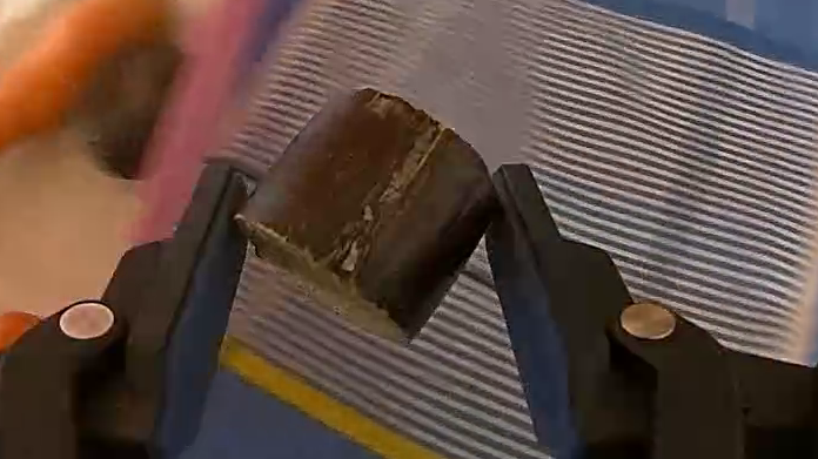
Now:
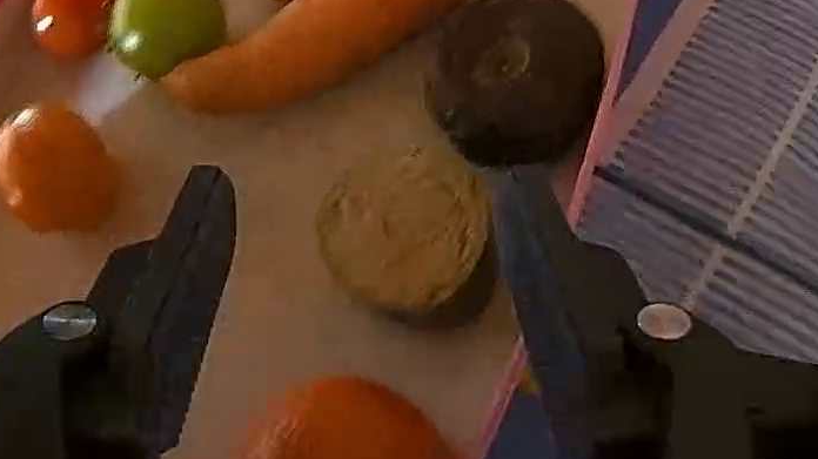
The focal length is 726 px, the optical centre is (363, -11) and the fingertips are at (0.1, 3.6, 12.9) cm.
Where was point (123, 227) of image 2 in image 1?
out of view
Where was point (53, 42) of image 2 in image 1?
out of view
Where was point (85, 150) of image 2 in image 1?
out of view
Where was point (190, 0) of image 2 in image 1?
out of view
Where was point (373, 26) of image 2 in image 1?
[51, 79]
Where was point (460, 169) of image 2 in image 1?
[119, 181]
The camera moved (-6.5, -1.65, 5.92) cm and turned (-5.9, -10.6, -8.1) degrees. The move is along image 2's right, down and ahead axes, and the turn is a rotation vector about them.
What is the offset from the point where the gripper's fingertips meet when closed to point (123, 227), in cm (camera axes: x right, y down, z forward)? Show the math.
Same point in image 1: out of view, so can't triangulate
Estimated depth ≈ 18.1 cm
Right of the camera ≈ -6.5 cm
Down from the camera ≈ 6.4 cm
From the fingertips = (right, down, depth) - fingertips = (-6.5, 6.4, 18.1) - (0.1, 3.6, 12.9) = (-6.6, 2.8, 5.2) cm
Between the fingers? no
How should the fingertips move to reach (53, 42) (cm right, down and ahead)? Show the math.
Same point in image 1: out of view, so can't triangulate
Estimated depth ≈ 21.5 cm
Right of the camera ≈ -9.9 cm
Down from the camera ≈ 1.7 cm
From the fingertips = (right, down, depth) - fingertips = (-9.9, 1.7, 21.5) - (0.1, 3.6, 12.9) = (-10.0, -1.9, 8.6) cm
Between the fingers? no
